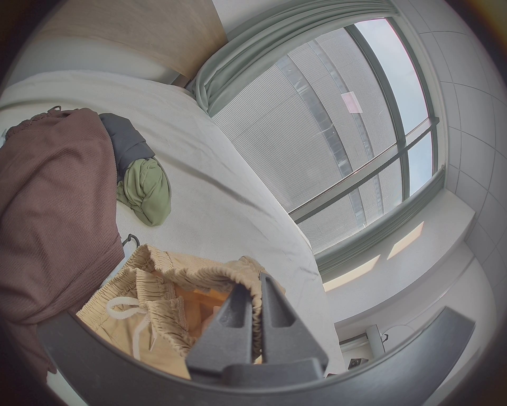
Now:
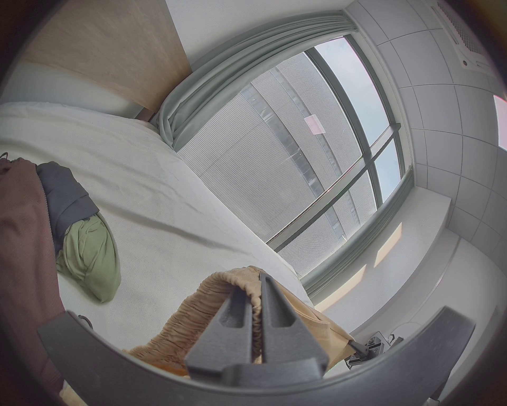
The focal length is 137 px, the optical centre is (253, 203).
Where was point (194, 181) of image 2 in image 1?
[227, 145]
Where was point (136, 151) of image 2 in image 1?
[177, 113]
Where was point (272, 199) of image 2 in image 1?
[299, 171]
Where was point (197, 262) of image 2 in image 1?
[229, 211]
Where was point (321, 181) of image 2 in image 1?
[351, 162]
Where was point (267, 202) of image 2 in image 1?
[294, 174]
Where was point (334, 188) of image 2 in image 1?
[363, 170]
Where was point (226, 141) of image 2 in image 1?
[260, 110]
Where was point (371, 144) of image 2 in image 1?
[407, 133]
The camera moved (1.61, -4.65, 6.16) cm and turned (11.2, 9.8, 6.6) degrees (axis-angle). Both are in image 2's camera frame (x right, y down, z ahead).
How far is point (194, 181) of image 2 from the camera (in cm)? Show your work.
In image 1: (227, 145)
Lens distortion: small
Corrected for the turn = (227, 145) rotated by (-11.2, -9.8, -6.6) degrees = (199, 177)
Parallax in x = 199 - 194 = 5 px, too small to triangulate
Depth: about 85.2 cm
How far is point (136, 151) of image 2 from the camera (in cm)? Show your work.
In image 1: (177, 113)
Lens distortion: too large to triangulate
Depth: about 43.8 cm
